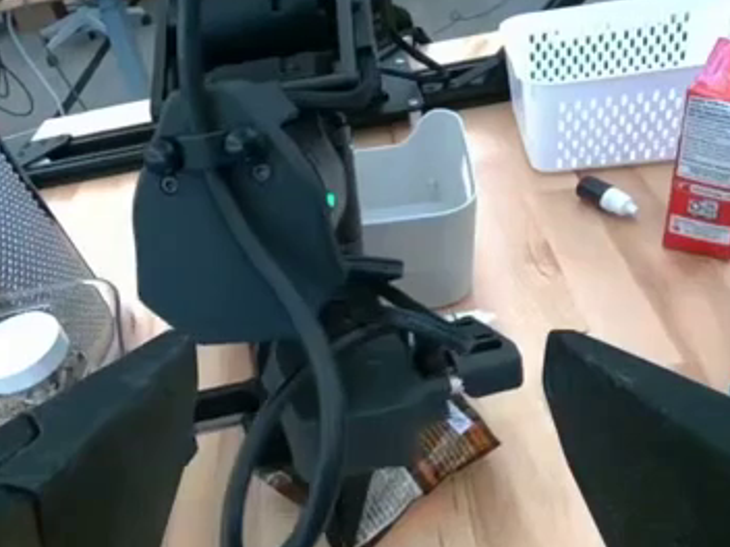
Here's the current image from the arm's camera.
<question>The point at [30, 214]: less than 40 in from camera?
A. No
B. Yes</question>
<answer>B. Yes</answer>
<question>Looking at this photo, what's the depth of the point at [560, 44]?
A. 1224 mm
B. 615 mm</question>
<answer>B. 615 mm</answer>
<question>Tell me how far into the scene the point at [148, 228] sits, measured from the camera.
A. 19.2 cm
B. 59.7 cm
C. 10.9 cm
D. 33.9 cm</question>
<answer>A. 19.2 cm</answer>
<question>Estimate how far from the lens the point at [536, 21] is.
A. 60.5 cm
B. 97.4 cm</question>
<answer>A. 60.5 cm</answer>
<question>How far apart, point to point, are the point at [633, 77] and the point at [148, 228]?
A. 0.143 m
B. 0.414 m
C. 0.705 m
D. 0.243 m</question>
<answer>B. 0.414 m</answer>
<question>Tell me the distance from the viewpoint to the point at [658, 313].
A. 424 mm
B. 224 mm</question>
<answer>A. 424 mm</answer>
